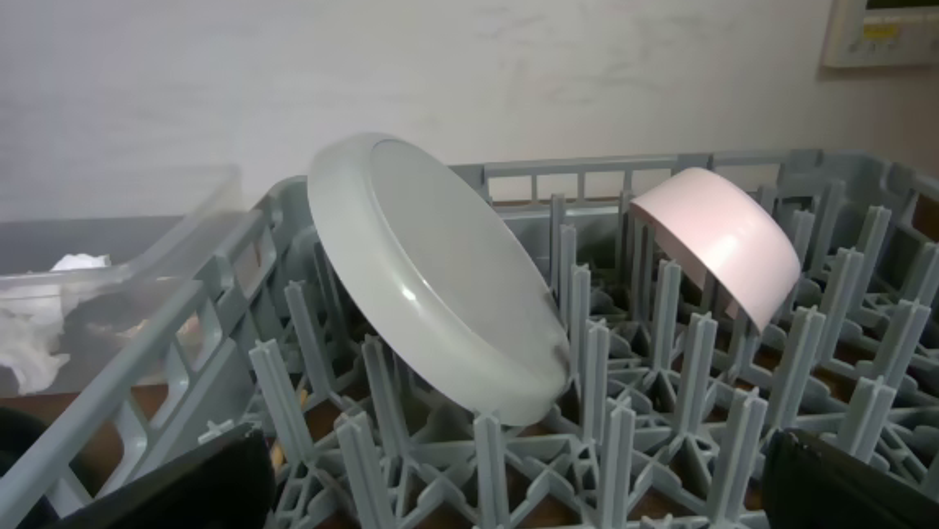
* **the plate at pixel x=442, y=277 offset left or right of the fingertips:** 3.5 cm to the left
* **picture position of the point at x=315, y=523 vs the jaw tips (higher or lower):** lower
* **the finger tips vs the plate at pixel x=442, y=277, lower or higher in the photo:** lower
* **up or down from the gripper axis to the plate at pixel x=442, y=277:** down
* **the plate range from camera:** 23.8 cm
